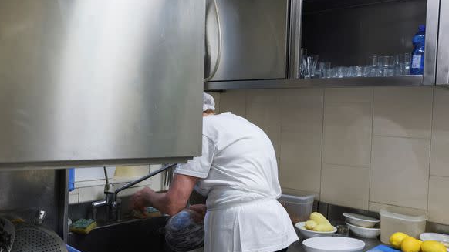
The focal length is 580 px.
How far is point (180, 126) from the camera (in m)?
1.404
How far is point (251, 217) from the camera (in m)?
2.309
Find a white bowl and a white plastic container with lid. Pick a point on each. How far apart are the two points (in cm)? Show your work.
White bowl: at (333, 247), depth ≈ 237.0 cm
White plastic container with lid: at (401, 223), depth ≈ 245.8 cm
Gap in the image plane ≈ 33.0 cm
Depth gap = 245.8 - 237.0 = 8.8 cm
Distance = sqrt(gap in the image plane^2 + depth gap^2) = sqrt(33.0^2 + 8.8^2) = 34.2 cm
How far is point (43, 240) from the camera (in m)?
1.487
